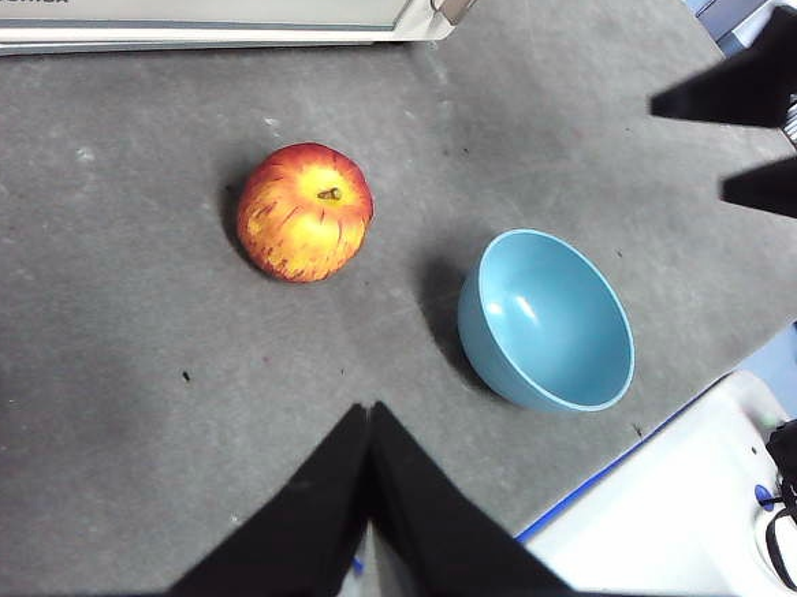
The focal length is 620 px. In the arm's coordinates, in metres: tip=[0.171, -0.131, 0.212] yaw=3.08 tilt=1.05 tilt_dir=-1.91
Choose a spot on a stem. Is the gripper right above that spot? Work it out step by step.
Stem: at (327, 194)
Spot straight below the gripper: (175, 587)
Error right in the image: about 0.035 m
Error up in the image: about 0.182 m
Image right, in the arm's axes = (cos(yaw), sin(yaw)) = (cos(3.08), sin(3.08)) = (-0.998, 0.062)
Image up, in the arm's axes = (-sin(yaw), cos(yaw)) = (-0.062, -0.998)
Move = error right * image right + error up * image up = 0.035 * (-0.998, 0.062) + 0.182 * (-0.062, -0.998) = (-0.046, -0.179) m
Goal = tip + move = (0.171, -0.131) + (-0.046, -0.179) = (0.125, -0.310) m
Distance to move = sqrt((-0.046)^2 + (-0.179)^2) = 0.185 m
Lined up (within 0.02 m)? 0.185 >= 0.02, so no
